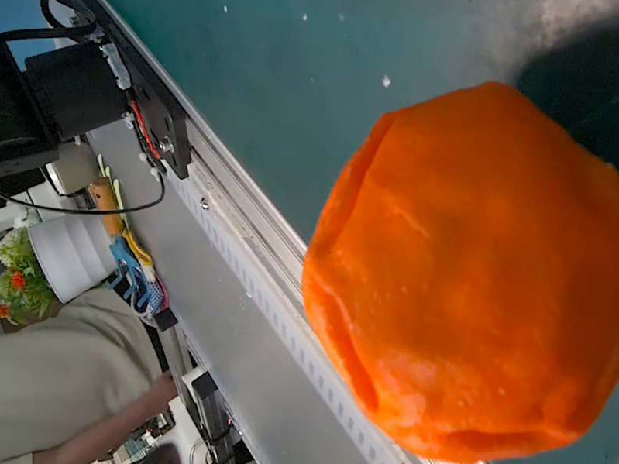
<question>What's the distance from my viewpoint to pixel (x=249, y=359)?</question>
<answer>0.529 meters</answer>
<question>What's the z-distance of pixel (x=610, y=233) from the camera?</question>
<answer>0.082 meters</answer>
<question>Report the point-to-point distance between pixel (x=610, y=233) and pixel (x=85, y=84).</question>
<answer>0.414 meters</answer>
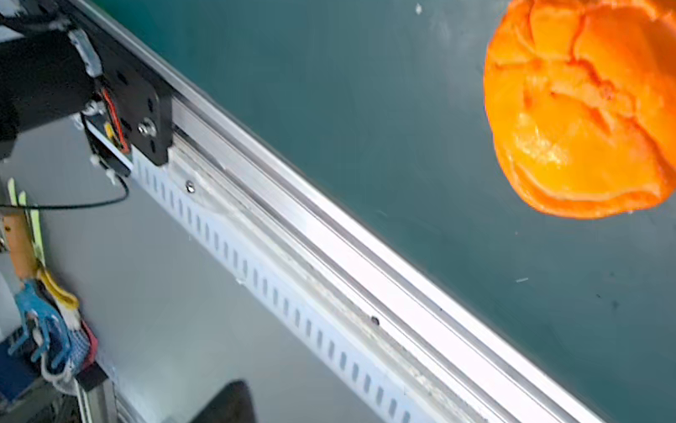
<question>What's the distance from my viewpoint to pixel (x=402, y=341)?</question>
<answer>0.357 meters</answer>
<question>What's the z-distance of pixel (x=636, y=203) from the camera?</question>
<answer>0.144 meters</answer>
<question>Report the point-to-point distance between pixel (x=602, y=113) and pixel (x=636, y=203).</question>
<answer>0.027 meters</answer>
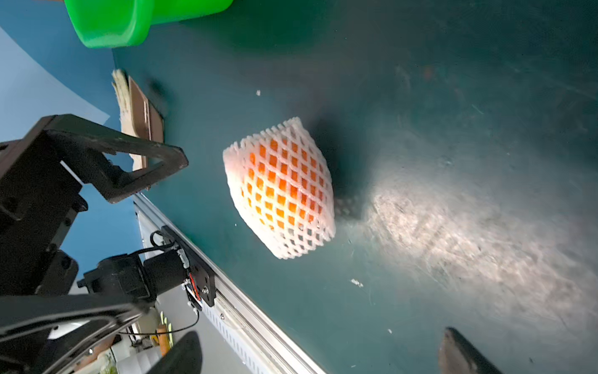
<question>What's the distance from my viewpoint to pixel (x=386, y=214)?</question>
<answer>0.206 meters</answer>
<question>What's the z-distance of pixel (x=486, y=165) from the camera?</question>
<answer>0.152 meters</answer>
<question>Report the point-to-point distance between pixel (x=486, y=165) and pixel (x=175, y=99).</question>
<answer>0.413 meters</answer>
